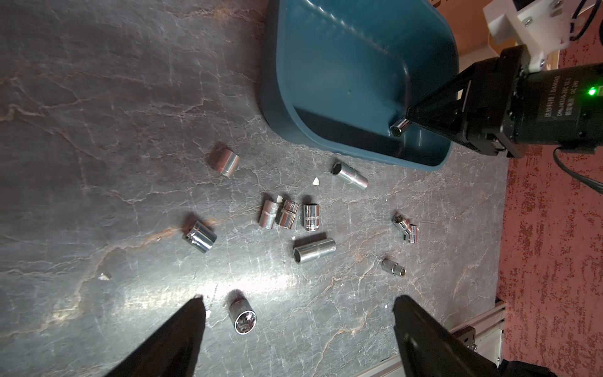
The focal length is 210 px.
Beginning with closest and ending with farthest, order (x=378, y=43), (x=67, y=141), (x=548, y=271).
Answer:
(x=67, y=141) → (x=378, y=43) → (x=548, y=271)

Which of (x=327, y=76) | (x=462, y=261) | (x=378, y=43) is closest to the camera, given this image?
(x=327, y=76)

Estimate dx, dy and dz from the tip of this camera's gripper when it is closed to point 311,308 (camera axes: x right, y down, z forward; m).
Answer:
(0.015, 0.080, 0.148)

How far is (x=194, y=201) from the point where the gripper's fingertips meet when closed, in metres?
0.12

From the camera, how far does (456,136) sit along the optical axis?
207mm

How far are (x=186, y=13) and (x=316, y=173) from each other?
6.83 inches

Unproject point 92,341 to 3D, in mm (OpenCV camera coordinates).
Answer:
(-144, 101, 147)

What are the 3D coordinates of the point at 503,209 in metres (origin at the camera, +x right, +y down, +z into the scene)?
(0.526, 0.054, 0.542)

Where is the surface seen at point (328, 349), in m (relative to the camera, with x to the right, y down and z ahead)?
(0.037, 0.187, 0.259)

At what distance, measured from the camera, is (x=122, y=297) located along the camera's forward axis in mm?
155

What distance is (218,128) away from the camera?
0.603 ft

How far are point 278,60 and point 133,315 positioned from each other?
0.664 ft

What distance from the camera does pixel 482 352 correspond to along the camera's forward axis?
19.94 inches

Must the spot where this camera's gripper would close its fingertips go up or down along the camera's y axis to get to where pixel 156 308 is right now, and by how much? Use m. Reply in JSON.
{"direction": "down", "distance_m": 0.039}

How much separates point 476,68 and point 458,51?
10.1cm

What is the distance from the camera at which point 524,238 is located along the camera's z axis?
55.8cm

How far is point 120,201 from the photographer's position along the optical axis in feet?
0.50

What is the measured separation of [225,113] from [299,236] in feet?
0.45

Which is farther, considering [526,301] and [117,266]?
[526,301]

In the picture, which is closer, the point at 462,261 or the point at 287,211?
the point at 287,211

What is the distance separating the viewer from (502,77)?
0.564ft

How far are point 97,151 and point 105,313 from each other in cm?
10.7

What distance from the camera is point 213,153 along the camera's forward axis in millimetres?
183

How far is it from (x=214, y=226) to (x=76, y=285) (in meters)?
0.09

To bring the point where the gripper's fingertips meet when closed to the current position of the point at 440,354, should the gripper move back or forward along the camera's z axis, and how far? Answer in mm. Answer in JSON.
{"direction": "back", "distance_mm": 31}

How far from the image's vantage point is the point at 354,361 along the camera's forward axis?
284 millimetres
